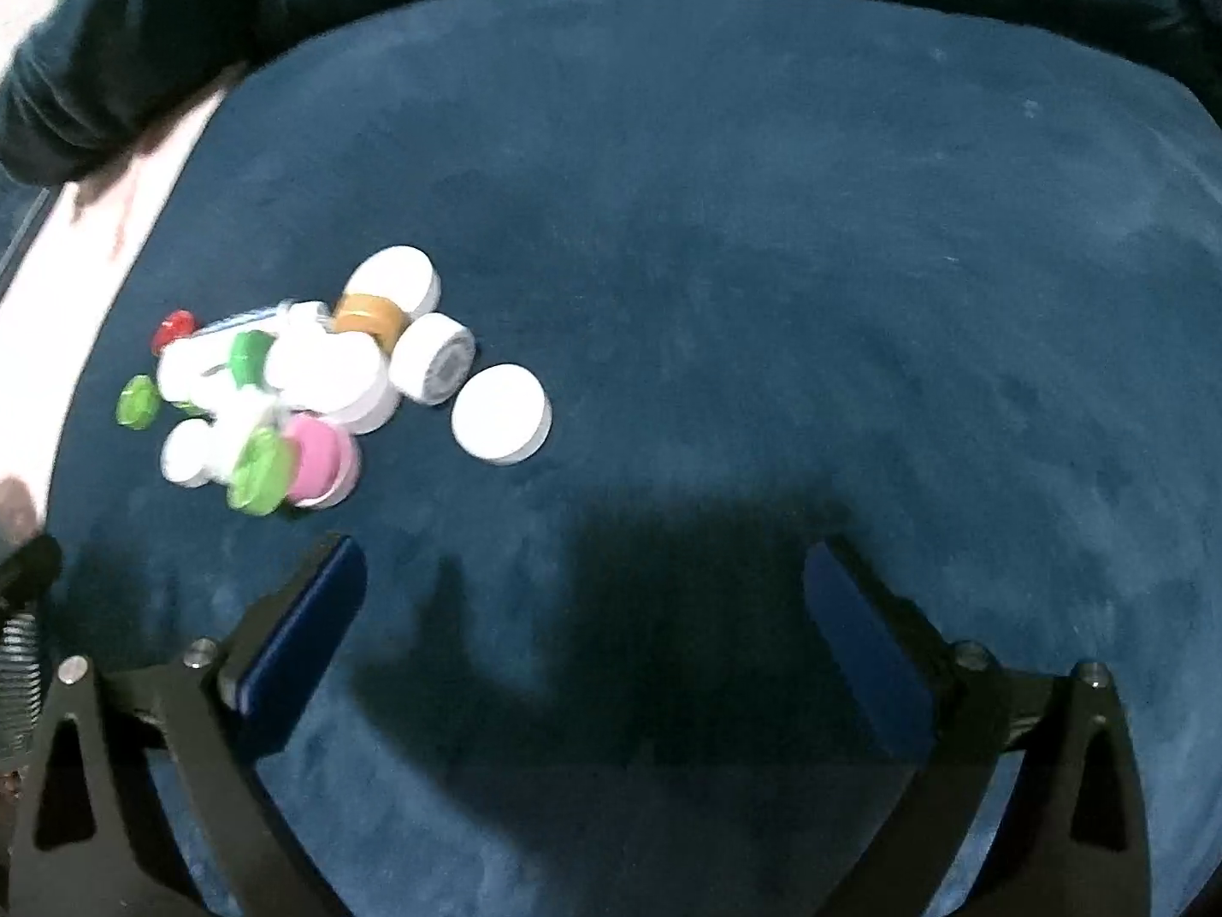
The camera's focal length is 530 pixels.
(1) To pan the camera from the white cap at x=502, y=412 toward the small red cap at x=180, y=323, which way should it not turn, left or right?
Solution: right
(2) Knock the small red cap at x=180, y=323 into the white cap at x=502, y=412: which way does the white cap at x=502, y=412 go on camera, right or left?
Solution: right
